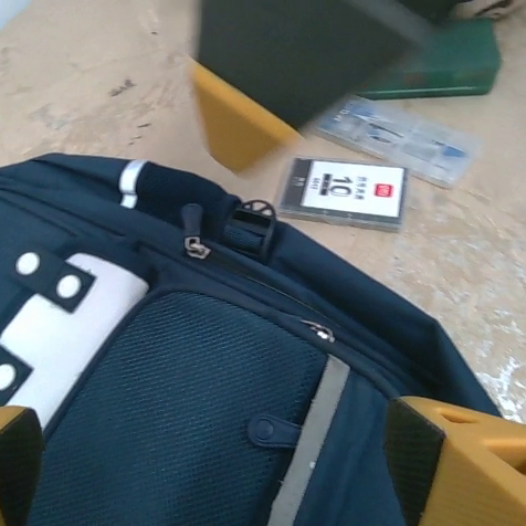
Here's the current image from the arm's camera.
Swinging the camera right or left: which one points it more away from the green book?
left
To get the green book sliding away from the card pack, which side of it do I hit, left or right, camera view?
left
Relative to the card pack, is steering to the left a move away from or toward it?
away from
